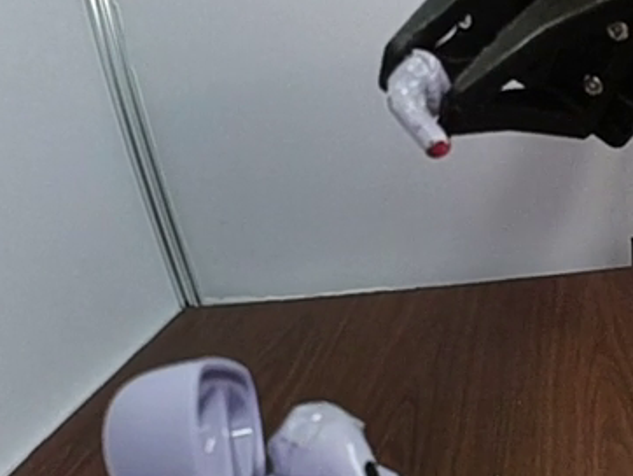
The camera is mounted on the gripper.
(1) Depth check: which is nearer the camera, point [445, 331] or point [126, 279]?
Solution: Point [445, 331].
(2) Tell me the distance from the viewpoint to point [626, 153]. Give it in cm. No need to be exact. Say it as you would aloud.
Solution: Sixty-nine centimetres.
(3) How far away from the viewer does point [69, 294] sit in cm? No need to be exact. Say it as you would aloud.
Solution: Seventy-five centimetres.
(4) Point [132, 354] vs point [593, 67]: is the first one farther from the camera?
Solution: Yes.
